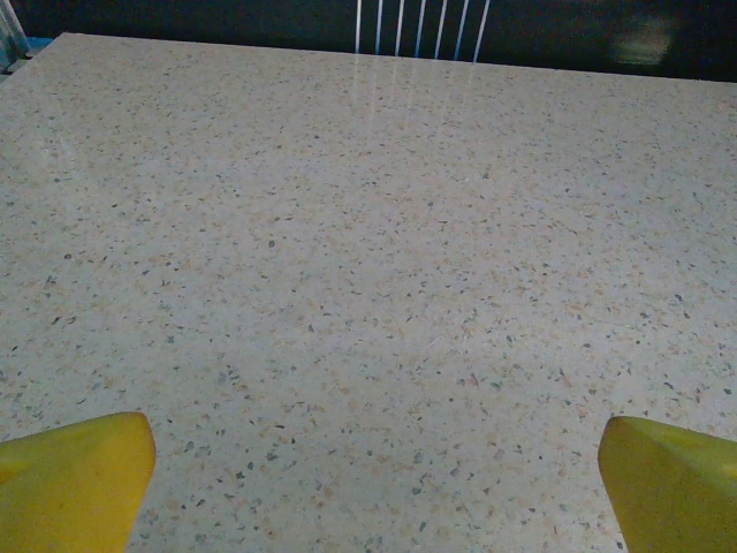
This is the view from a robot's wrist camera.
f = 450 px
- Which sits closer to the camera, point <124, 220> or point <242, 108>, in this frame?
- point <124, 220>
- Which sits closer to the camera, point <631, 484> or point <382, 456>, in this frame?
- point <631, 484>
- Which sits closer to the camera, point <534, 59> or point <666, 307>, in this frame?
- point <666, 307>
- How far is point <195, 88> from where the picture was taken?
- 34.0 cm
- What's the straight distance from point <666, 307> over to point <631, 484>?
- 17.3 cm
